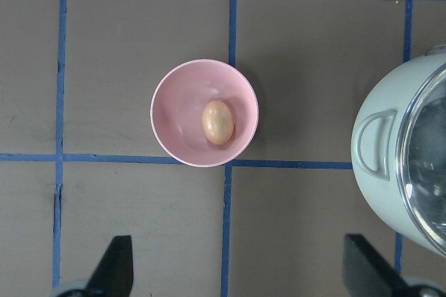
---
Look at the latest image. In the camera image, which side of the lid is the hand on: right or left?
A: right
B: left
B
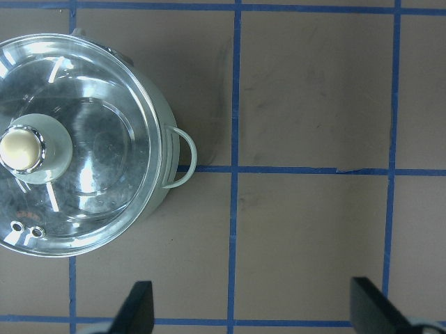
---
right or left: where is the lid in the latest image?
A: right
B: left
B
